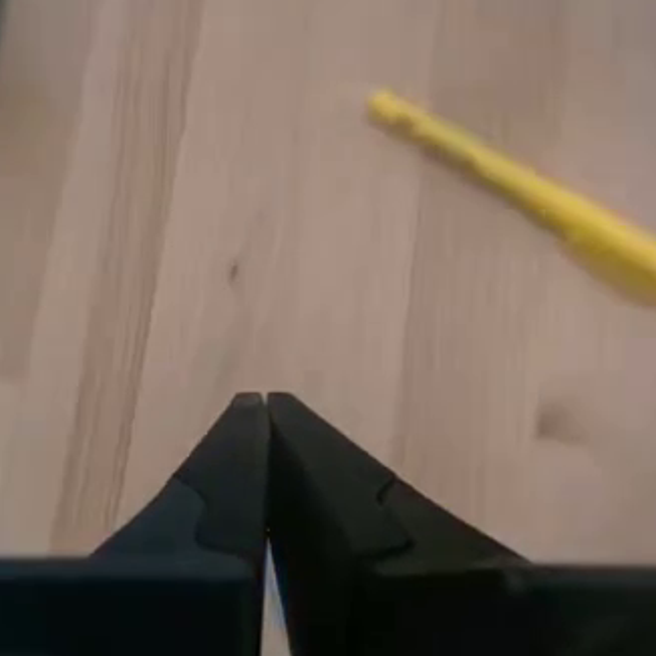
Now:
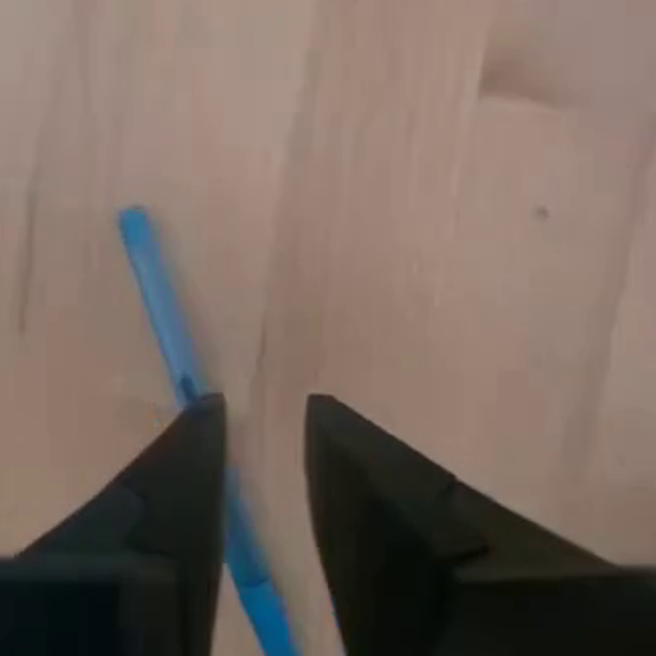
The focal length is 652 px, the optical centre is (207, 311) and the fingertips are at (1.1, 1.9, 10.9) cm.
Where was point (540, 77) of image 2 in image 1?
[586, 419]
